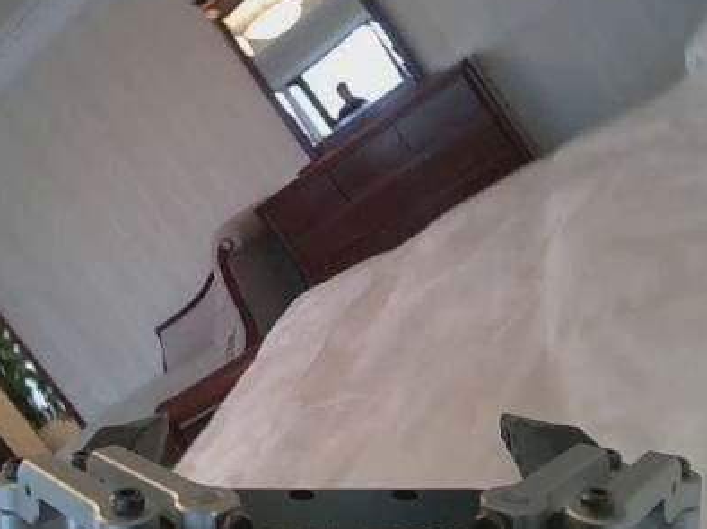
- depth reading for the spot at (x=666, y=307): 0.6 meters
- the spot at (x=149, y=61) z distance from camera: 3.6 meters
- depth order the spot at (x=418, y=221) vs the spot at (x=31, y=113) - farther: the spot at (x=31, y=113)
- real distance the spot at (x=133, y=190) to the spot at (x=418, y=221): 1.7 meters
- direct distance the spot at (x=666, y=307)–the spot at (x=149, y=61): 3.4 meters
